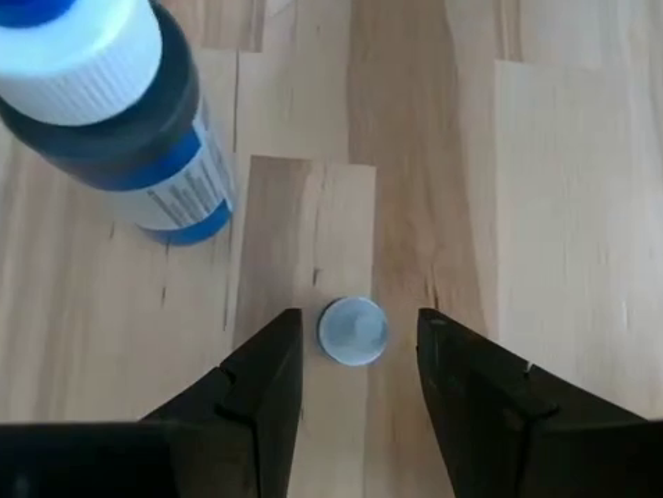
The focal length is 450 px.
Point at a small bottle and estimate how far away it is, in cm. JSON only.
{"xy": [81, 61], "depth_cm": 5.7}
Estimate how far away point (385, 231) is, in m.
0.15
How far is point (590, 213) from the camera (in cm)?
15.5
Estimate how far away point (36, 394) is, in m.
0.13
